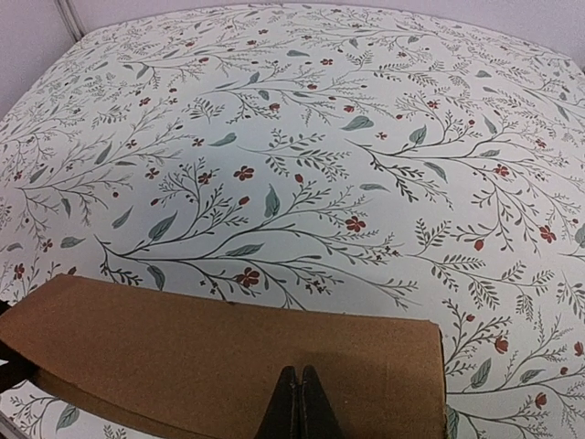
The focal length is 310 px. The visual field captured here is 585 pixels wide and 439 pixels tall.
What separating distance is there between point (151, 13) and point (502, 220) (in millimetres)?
743

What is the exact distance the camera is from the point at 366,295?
203mm

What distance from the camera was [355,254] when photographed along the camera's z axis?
220 millimetres

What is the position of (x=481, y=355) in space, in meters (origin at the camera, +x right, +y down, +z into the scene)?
(0.128, 0.094, 0.172)

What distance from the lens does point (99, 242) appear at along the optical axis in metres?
0.240

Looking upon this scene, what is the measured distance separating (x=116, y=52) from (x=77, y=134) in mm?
237

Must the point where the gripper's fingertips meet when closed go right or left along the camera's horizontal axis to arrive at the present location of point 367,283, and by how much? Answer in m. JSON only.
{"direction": "right", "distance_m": 0.050}

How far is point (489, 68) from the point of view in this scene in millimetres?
352

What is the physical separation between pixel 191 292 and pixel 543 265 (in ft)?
0.922

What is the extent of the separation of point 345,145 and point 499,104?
218 mm

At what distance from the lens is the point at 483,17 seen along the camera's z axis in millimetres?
421

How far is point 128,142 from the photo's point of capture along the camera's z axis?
30.7 cm

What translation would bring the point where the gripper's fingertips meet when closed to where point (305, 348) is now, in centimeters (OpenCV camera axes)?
(0.3, -0.8, 0.7)

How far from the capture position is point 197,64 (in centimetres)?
38.3

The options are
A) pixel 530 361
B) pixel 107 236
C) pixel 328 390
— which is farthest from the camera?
pixel 107 236

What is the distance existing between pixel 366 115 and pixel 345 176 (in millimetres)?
85

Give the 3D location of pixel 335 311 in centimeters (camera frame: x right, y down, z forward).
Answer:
(2.8, 6.2, 19.9)

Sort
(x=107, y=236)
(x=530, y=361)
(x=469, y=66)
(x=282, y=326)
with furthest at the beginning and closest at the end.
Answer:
1. (x=469, y=66)
2. (x=107, y=236)
3. (x=530, y=361)
4. (x=282, y=326)

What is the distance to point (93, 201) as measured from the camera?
0.869ft

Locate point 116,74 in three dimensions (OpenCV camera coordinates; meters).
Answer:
(-0.280, -0.226, 0.402)

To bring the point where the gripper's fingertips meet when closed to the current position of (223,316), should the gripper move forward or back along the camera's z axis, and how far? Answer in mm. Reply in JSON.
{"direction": "forward", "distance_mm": 21}

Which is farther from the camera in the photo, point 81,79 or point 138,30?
point 138,30

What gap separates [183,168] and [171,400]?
0.734ft

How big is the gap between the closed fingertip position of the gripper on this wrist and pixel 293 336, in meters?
0.016

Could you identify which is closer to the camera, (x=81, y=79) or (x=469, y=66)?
(x=469, y=66)

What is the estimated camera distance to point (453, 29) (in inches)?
16.52

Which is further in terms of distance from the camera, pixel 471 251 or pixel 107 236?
pixel 107 236
